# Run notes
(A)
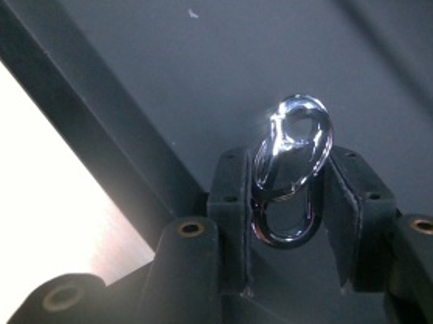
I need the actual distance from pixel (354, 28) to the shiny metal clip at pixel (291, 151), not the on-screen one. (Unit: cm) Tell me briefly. Roughly 6.5 cm.
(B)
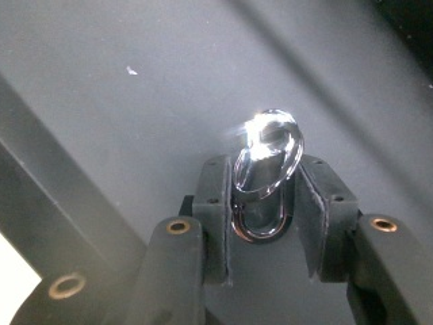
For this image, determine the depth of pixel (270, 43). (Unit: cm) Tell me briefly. Somewhere near 11.5 cm.
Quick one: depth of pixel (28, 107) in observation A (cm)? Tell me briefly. About 14.6 cm.
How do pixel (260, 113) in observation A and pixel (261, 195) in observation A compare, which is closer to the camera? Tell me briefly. Pixel (261, 195) in observation A, it seems.
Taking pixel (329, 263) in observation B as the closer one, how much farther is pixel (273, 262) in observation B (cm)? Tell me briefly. Pixel (273, 262) in observation B is 4.2 cm farther back.
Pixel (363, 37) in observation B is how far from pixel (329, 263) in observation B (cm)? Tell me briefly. About 9.1 cm apart.
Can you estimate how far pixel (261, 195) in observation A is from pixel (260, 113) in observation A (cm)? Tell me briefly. About 4.4 cm apart.
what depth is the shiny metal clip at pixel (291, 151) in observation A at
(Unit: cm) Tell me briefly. 10.1 cm, roughly.
